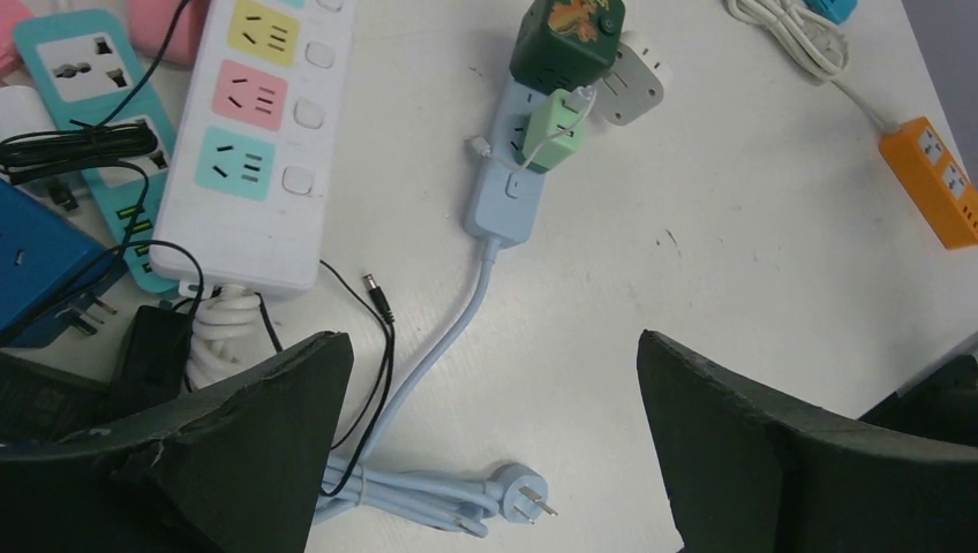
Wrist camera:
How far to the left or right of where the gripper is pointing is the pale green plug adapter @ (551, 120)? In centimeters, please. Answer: Right 3.5 cm.
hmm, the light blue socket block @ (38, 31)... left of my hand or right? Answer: Left.
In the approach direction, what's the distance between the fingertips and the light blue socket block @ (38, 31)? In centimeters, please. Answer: 18.2 cm.
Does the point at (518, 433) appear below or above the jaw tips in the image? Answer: Below.
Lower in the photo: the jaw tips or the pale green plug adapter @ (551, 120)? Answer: The jaw tips.
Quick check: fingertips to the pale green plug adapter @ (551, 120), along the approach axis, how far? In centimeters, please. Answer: 19.9 cm.
